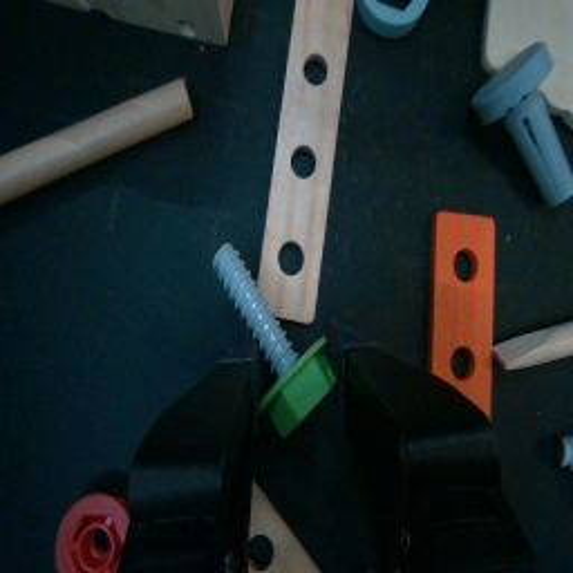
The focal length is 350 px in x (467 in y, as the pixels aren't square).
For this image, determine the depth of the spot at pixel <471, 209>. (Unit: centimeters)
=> ~13.6 cm.
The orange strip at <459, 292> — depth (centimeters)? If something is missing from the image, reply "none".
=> ~13.1 cm.
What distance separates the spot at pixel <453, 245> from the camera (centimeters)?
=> ~13.2 cm.
